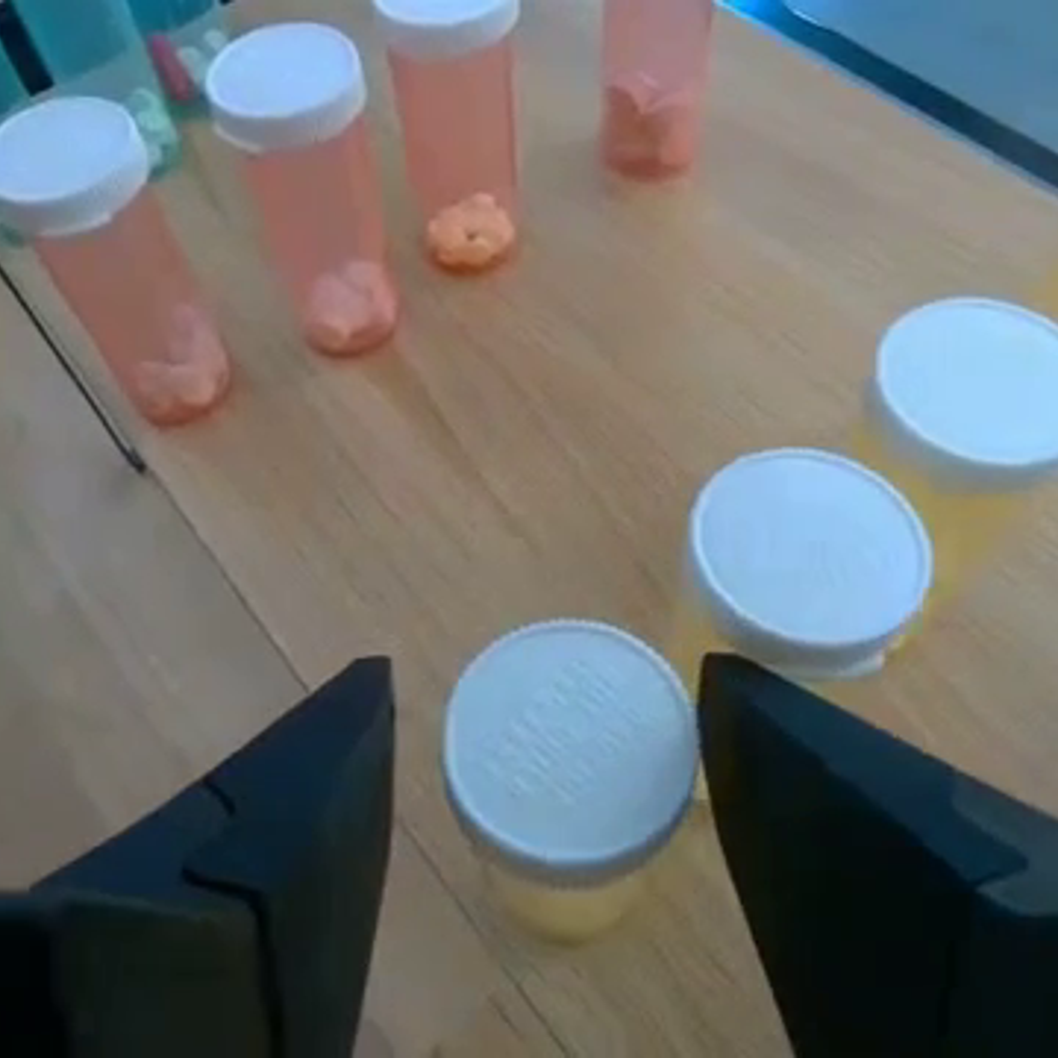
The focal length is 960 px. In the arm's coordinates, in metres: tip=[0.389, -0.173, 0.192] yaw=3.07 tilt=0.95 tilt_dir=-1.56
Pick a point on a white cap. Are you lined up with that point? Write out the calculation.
White cap: pixel (574, 750)
Where the gripper would land if lowered straight down: (561, 691)
Gap right in the picture ~ 0.001 m
Gap up in the picture ~ -0.008 m
Picture right, in the arm's axes = (cos(yaw), sin(yaw)) = (cos(3.07), sin(3.07)) = (-0.997, 0.072)
Picture up, in the arm's axes = (-sin(yaw), cos(yaw)) = (-0.072, -0.997)
Move = gap right * picture right + gap up * picture up = 0.001 * (-0.997, 0.072) + (-0.008) * (-0.072, -0.997) = (0.000, 0.008) m
Target = tip + move = (0.389, -0.173) + (0.000, 0.008) = (0.389, -0.165) m
Distance to move = sqrt(0.000**2 + 0.008**2) = 0.008 m
Lined up (within 0.02 m)? 0.008 < 0.02, so yes
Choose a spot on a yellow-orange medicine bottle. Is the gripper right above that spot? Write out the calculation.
Yellow-orange medicine bottle: pixel (809, 559)
Where the gripper would land if lowered straight down: (561, 691)
Gap right in the picture ~ 0.027 m
Gap up in the picture ~ 0.010 m
Picture right, in the arm's axes = (cos(yaw), sin(yaw)) = (cos(3.07), sin(3.07)) = (-0.997, 0.072)
Picture up, in the arm's axes = (-sin(yaw), cos(yaw)) = (-0.072, -0.997)
Move = gap right * picture right + gap up * picture up = 0.027 * (-0.997, 0.072) + 0.010 * (-0.072, -0.997) = (-0.028, -0.008) m
Target = tip + move = (0.389, -0.173) + (-0.028, -0.008) = (0.361, -0.181) m
Distance to move = sqrt((-0.028)**2 + (-0.008)**2) = 0.029 m
Lined up (within 0.02 m)? 0.029 >= 0.02, so no
